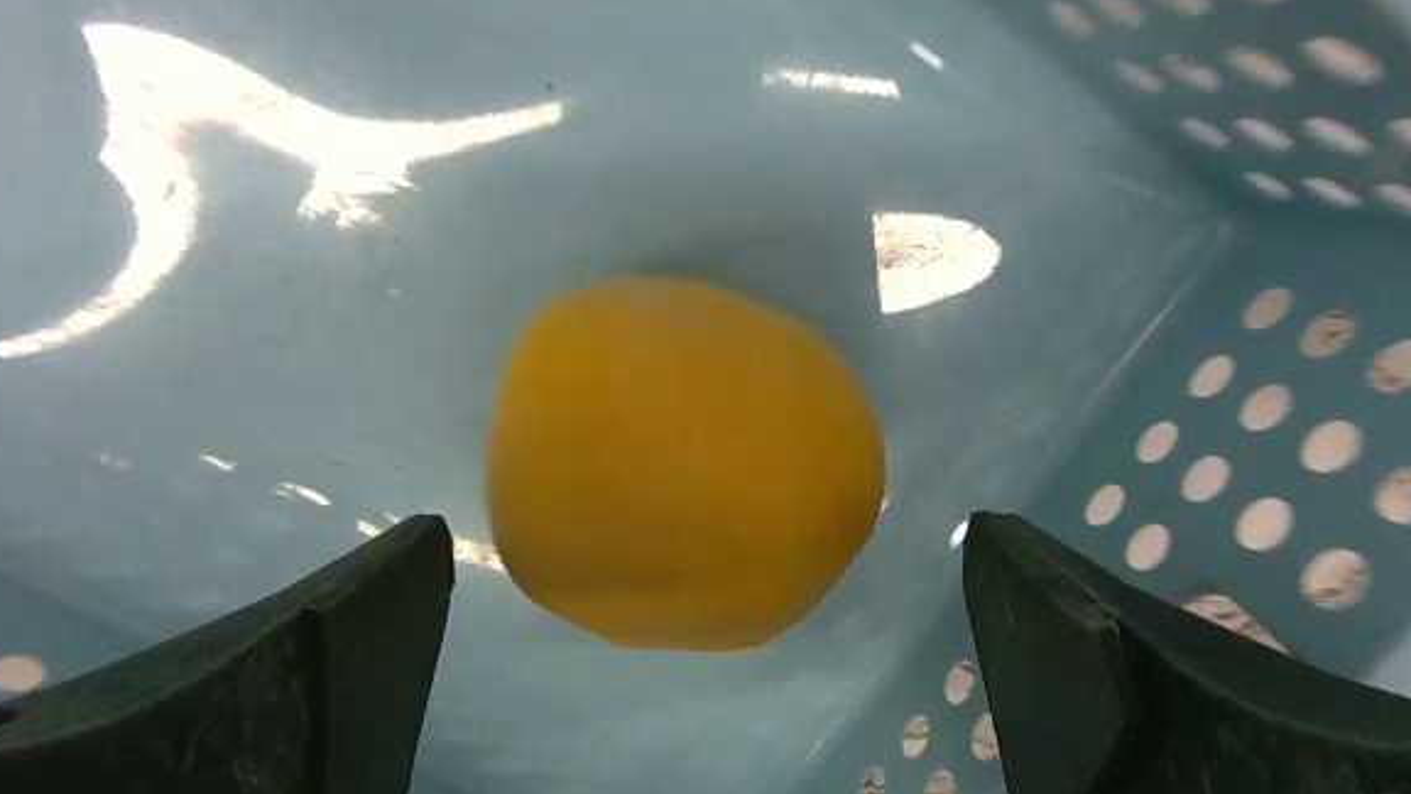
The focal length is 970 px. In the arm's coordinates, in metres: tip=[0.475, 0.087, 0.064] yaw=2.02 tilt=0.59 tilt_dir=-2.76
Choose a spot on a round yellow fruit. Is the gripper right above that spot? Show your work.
Round yellow fruit: pixel (687, 461)
Going straight down, the gripper lands at: (707, 529)
Offset right in the picture ≈ -0.003 m
Offset up in the picture ≈ 0.012 m
Picture right, in the arm's axes = (cos(yaw), sin(yaw)) = (cos(2.02), sin(2.02)) = (-0.434, 0.901)
Picture up, in the arm's axes = (-sin(yaw), cos(yaw)) = (-0.901, -0.434)
Move = offset right × picture right + offset up × picture up = -0.003 × (-0.434, 0.901) + 0.012 × (-0.901, -0.434) = (-0.010, -0.008) m
Target = tip + move = (0.475, 0.087) + (-0.010, -0.008) = (0.465, 0.079) m
Length of the move = √((-0.010)² + (-0.008)²) = 0.013 m
Lined up (within 0.02 m)? 0.013 < 0.02, so yes
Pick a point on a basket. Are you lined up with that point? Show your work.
Basket: pixel (1336, 138)
Going straight down, the gripper lands at: (707, 529)
Offset right in the picture ≈ 0.084 m
Offset up in the picture ≈ 0.059 m
Picture right, in the arm's axes = (cos(yaw), sin(yaw)) = (cos(2.02), sin(2.02)) = (-0.434, 0.901)
Picture up, in the arm's axes = (-sin(yaw), cos(yaw)) = (-0.901, -0.434)
Move = offset right × picture right + offset up × picture up = 0.084 × (-0.434, 0.901) + 0.059 × (-0.901, -0.434) = (-0.090, 0.050) m
Target = tip + move = (0.475, 0.087) + (-0.090, 0.050) = (0.385, 0.137) m
Length of the move = √((-0.090)² + 0.050²) = 0.103 m
Lined up (within 0.02 m)? 0.103 ≥ 0.02, so no
